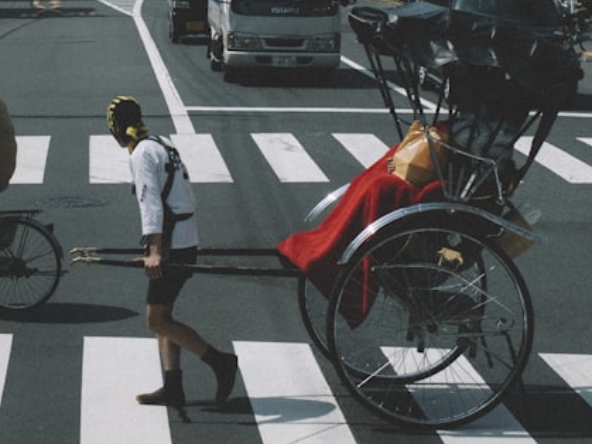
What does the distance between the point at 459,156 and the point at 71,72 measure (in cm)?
2241

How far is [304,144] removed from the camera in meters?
21.3

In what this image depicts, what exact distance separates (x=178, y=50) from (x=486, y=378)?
95.1ft

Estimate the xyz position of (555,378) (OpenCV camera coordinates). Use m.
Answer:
(1.62, 0.97, 10.24)

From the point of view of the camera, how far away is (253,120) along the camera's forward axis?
23.8m

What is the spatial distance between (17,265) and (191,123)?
11.8 m

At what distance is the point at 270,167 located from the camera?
1924 centimetres

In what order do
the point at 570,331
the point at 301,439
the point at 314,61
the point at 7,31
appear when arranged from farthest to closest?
1. the point at 7,31
2. the point at 314,61
3. the point at 570,331
4. the point at 301,439

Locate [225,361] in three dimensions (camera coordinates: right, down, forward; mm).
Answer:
(-409, 802, 9356)

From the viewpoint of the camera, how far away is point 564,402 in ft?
31.8

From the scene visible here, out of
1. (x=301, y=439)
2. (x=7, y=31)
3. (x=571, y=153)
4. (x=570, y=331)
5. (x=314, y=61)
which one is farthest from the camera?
(x=7, y=31)

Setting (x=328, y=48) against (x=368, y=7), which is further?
(x=328, y=48)

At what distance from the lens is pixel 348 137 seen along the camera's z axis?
2207 centimetres

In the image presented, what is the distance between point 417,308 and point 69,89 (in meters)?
19.6

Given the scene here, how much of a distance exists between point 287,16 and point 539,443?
69.9 ft

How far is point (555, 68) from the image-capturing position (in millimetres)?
9334

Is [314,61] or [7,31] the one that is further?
[7,31]

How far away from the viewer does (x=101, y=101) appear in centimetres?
2608

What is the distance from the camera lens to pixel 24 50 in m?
36.4

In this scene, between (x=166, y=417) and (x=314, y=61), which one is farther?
(x=314, y=61)

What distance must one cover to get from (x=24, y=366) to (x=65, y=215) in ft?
18.9

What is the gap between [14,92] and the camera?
90.2ft

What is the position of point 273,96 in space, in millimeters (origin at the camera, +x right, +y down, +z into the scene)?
(-388, -2150, 27669)
